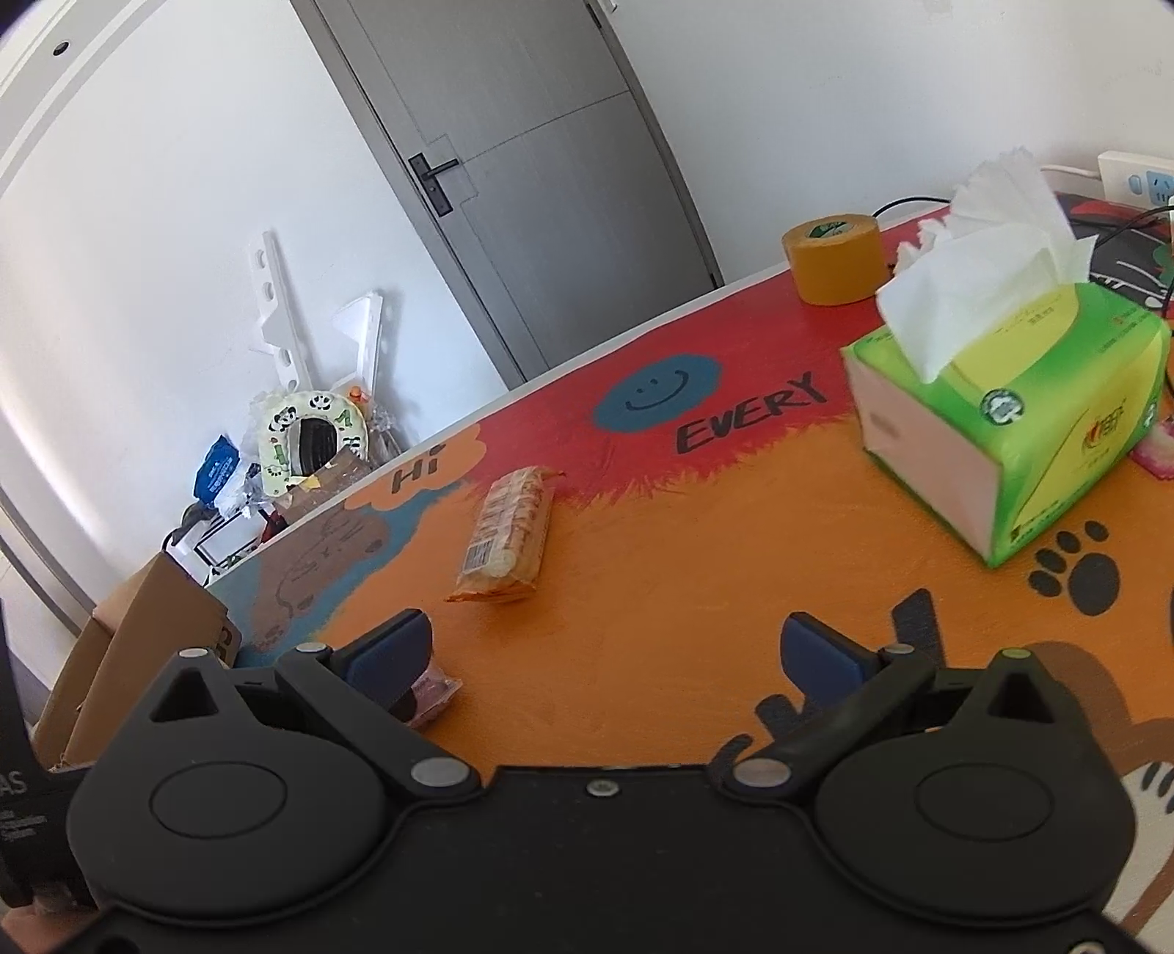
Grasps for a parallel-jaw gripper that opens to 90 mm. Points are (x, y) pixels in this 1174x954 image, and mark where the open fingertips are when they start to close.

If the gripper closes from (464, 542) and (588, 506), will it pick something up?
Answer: Yes

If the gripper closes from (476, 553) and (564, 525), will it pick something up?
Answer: Yes

